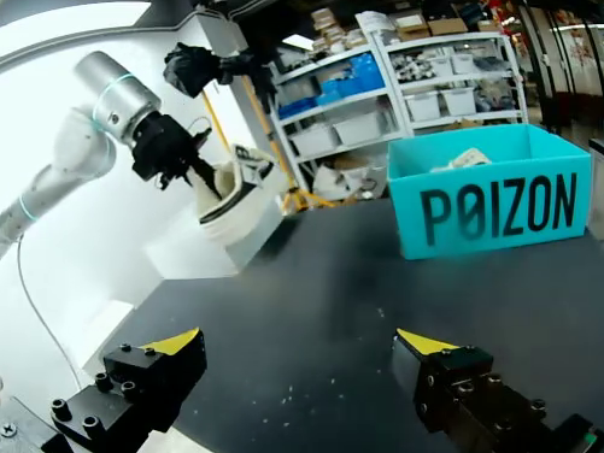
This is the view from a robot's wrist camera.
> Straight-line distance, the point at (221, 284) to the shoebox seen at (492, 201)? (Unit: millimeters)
The estimated distance from the shoebox seen at (492, 201) to the point at (221, 284) is 611 millimeters.
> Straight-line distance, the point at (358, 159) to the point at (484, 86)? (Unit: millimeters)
The estimated distance from the point at (484, 86) to the point at (358, 159) is 1492 millimeters.
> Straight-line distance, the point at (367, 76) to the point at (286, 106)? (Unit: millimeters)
The estimated distance from the point at (286, 106) to the point at (367, 76) is 858 millimeters.
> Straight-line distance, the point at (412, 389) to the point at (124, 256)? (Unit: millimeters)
The estimated distance from the point at (124, 256) to the point at (412, 389) is 1732 millimeters.
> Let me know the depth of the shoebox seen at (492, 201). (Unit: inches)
From the lens, the shoebox seen at (492, 201) is about 12.5 inches away.
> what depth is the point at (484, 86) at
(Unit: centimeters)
Seen from the camera, the point at (484, 86) lies at a depth of 154.4 centimeters.
